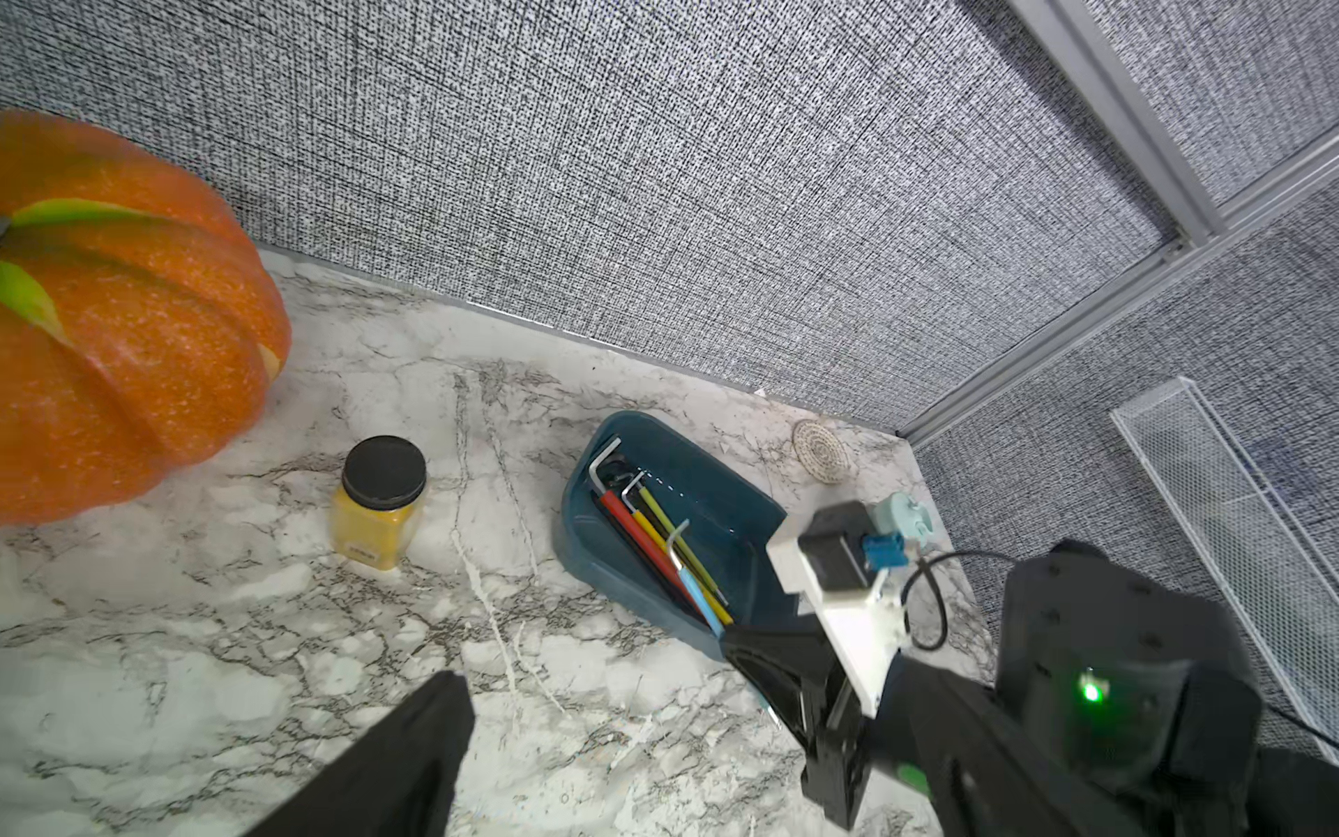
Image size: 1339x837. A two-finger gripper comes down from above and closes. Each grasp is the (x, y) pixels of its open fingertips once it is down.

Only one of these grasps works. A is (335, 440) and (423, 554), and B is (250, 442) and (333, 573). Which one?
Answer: A

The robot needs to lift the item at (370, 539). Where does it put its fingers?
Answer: [[315, 488], [439, 496]]

